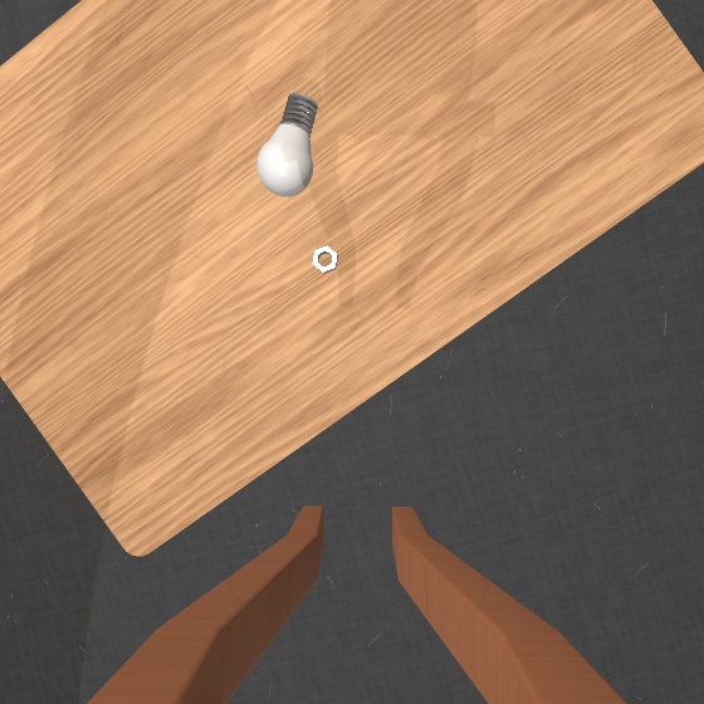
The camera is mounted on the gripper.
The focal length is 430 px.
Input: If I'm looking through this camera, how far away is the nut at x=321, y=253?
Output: ~24.0 cm.
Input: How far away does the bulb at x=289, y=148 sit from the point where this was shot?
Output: ~21.6 cm.
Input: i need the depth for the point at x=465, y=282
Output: ~24.2 cm.
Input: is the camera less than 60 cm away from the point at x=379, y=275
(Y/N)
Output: Y.
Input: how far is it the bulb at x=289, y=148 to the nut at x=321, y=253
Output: ~5.5 cm.
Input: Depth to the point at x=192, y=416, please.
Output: ~25.2 cm.
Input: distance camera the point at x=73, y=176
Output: ~25.1 cm.
